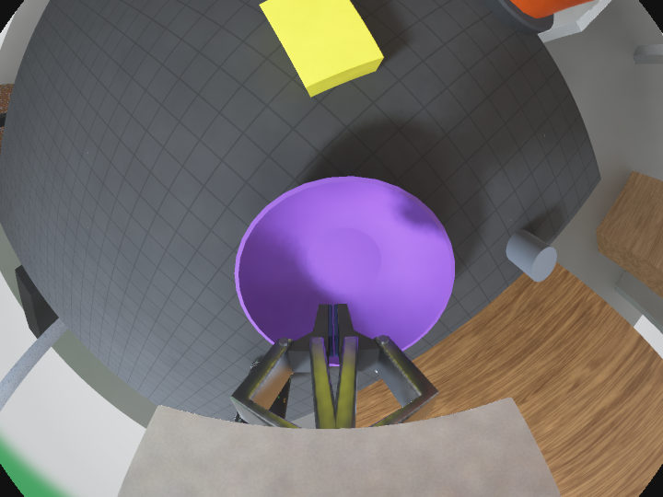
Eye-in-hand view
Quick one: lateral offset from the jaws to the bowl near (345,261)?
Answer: It comes to 1.2 cm right.
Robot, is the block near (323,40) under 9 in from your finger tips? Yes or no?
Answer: Yes
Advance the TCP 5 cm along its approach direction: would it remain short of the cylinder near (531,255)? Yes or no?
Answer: No
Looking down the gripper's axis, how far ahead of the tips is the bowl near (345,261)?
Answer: Close to 7.7 cm.
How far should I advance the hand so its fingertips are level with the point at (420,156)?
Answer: Roughly 7.8 cm ahead of the tips.
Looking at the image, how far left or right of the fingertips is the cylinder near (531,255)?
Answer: About 18.0 cm right.
